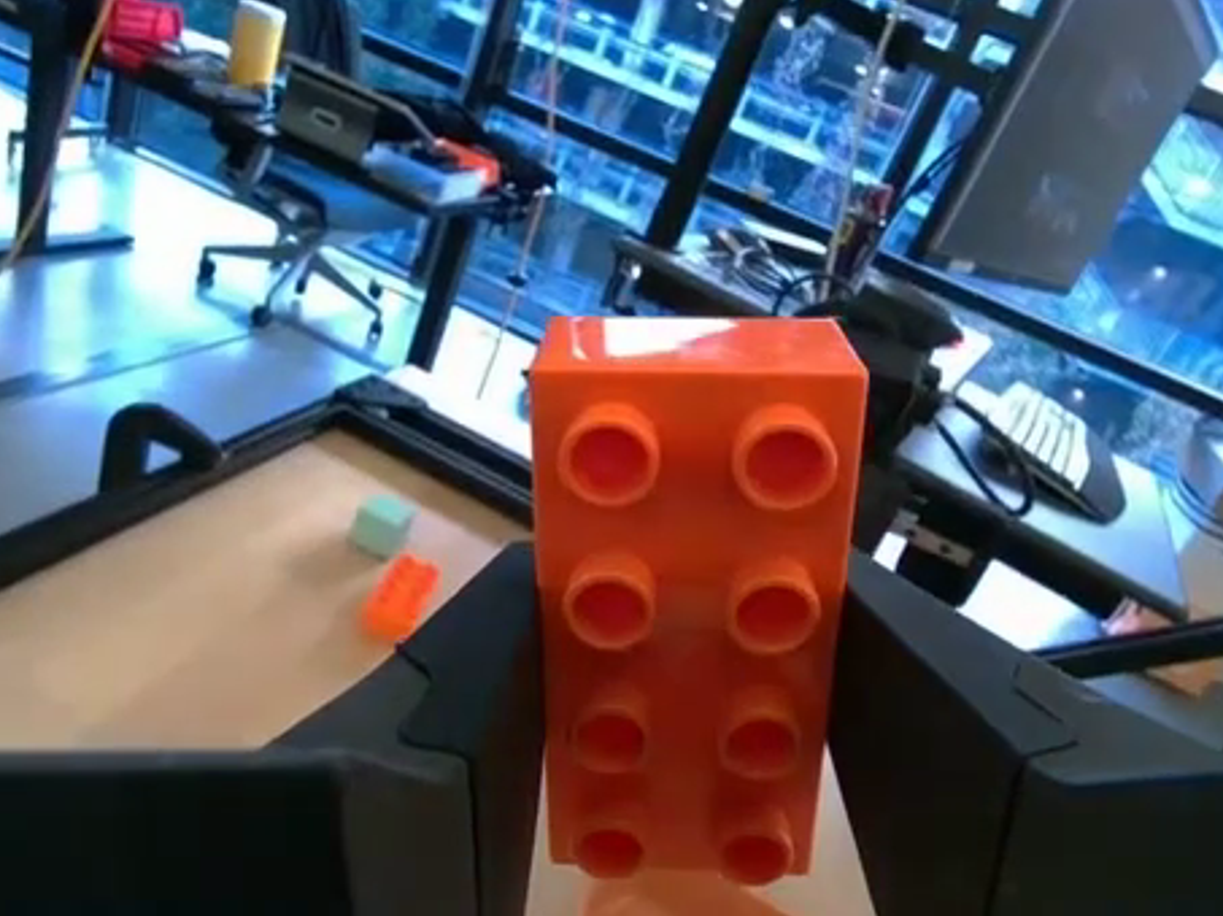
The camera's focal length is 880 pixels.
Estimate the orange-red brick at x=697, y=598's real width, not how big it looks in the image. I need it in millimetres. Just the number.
31
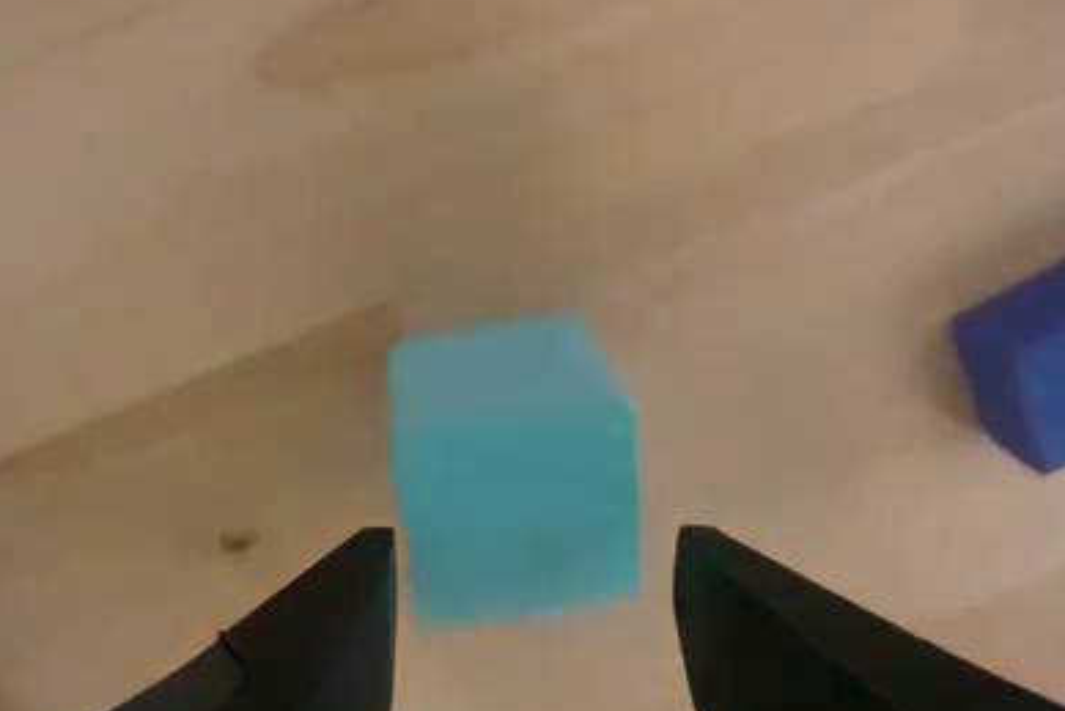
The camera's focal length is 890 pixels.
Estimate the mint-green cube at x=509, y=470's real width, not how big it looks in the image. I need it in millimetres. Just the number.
33
